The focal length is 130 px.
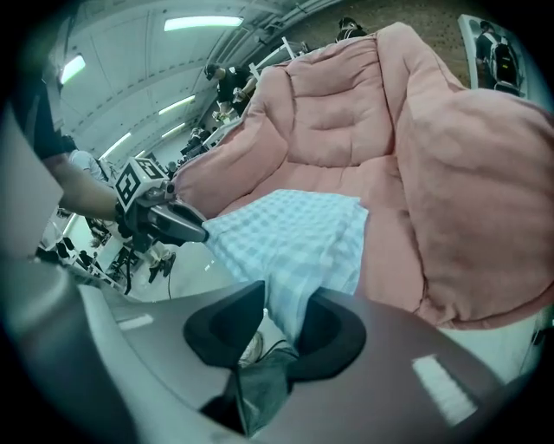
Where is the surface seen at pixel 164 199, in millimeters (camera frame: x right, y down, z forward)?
(-231, -36, 212)

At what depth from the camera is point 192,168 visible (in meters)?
0.29

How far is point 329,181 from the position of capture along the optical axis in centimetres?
36.0

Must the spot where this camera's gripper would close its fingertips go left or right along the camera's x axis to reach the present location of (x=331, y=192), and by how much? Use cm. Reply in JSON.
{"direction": "right", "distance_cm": 14.4}

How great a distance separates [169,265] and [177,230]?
1358mm

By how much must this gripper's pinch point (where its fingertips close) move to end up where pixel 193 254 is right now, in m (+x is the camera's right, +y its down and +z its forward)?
(-0.821, 0.299, 0.990)

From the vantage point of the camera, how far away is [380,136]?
317mm

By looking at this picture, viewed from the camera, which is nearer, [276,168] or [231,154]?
[231,154]

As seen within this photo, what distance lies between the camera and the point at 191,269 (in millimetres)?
953

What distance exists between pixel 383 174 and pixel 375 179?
0.87 inches

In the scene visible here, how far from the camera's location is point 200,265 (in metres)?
0.94

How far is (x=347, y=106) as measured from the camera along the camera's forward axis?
369 mm

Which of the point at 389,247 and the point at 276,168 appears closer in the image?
the point at 389,247

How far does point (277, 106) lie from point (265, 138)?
0.17 m

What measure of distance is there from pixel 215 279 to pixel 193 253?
0.52 meters

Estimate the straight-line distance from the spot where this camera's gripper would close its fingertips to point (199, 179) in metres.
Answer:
0.31

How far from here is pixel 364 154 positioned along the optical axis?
36.9cm

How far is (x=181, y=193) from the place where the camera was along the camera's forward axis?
0.29 metres

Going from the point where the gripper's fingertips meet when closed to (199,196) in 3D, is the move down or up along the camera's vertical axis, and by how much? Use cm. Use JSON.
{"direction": "up", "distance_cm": 10.8}

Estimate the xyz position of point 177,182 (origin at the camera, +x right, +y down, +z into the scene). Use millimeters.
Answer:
(-265, -91, 280)

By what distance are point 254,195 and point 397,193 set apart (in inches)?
12.94

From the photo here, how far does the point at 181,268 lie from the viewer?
1018 mm

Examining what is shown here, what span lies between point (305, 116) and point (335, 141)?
16.5 cm

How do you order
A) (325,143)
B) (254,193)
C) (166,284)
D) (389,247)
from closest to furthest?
1. (389,247)
2. (254,193)
3. (325,143)
4. (166,284)

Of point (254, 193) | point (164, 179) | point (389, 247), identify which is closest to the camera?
point (389, 247)

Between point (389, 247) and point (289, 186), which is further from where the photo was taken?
point (289, 186)

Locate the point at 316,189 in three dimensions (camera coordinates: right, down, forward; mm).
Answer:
(103, -80, 355)
